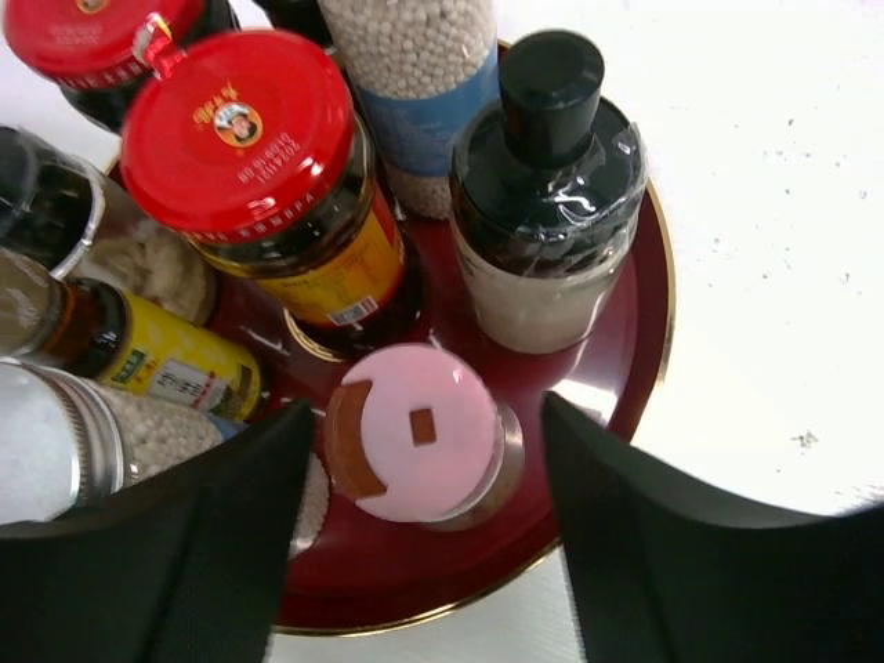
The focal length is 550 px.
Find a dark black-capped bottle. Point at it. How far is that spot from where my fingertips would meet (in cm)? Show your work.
Where the fingertips would meet: at (426, 406), depth ~ 14.9 cm
Dark black-capped bottle: at (547, 166), depth ~ 14.4 cm
Forward = object depth - fingertip depth = 14.4 - 14.9 = -0.5 cm
Right of the fingertips ~ 3.2 cm
Down from the fingertips ~ -6.4 cm
Total distance = sqrt(forward**2 + right**2 + down**2) = sqrt((-0.5)**2 + 3.2**2 + (-6.4)**2) = 7.2 cm
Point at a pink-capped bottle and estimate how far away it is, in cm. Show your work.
Location: (424, 449)
Opposite edges: (358, 506), (481, 383)
Size in pixels = sqrt((481 - 358)**2 + (506 - 383)**2) = 174 px
Real size ~ 4.4 cm
Distance from the camera = focal length * real size / size in pixels = 550 * 4.4 / 174 = 13.9 cm
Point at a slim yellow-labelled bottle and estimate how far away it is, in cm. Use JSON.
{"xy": [87, 328], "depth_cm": 16.0}
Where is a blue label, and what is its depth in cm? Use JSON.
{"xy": [416, 131], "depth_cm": 21.1}
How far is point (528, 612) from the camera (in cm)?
22.7
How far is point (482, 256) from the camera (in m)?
0.173
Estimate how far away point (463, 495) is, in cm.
13.6
